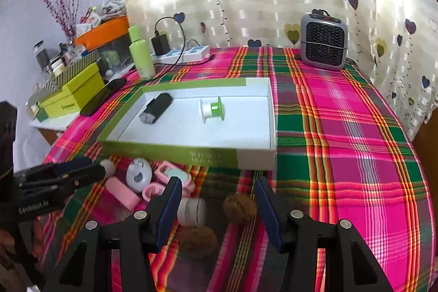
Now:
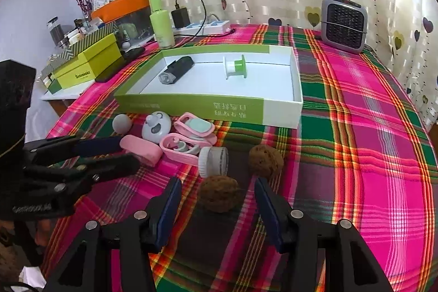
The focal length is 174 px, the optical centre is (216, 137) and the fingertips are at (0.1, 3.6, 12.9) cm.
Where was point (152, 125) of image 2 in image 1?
[134, 174]
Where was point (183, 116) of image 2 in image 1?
[162, 164]
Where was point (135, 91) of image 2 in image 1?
[116, 134]
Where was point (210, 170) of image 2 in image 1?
[189, 222]
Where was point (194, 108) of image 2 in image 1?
[172, 155]
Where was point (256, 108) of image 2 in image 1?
[230, 156]
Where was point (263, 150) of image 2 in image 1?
[236, 202]
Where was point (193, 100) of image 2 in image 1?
[170, 150]
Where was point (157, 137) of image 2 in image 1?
[140, 186]
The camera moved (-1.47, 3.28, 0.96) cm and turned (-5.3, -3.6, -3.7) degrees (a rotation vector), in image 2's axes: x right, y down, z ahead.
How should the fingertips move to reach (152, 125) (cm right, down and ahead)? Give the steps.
Match in image 1: (134, 174)
Lens distortion: too large to triangulate
Depth by eye ≈ 18.0 cm
Right of the camera ≈ -7.1 cm
Down from the camera ≈ -1.3 cm
Offset = (right, down, depth) - fingertips = (-7.1, -1.3, 18.0) - (0.1, 3.6, 12.9) = (-7.2, -4.9, 5.1) cm
Is that point where the fingertips would close? no
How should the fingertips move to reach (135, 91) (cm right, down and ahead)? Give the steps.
Match in image 1: (116, 134)
Lens distortion: too large to triangulate
Depth by eye ≈ 25.3 cm
Right of the camera ≈ -13.3 cm
Down from the camera ≈ -7.5 cm
Offset = (right, down, depth) - fingertips = (-13.3, -7.5, 25.3) - (0.1, 3.6, 12.9) = (-13.4, -11.1, 12.4) cm
Is that point where the fingertips would close? no
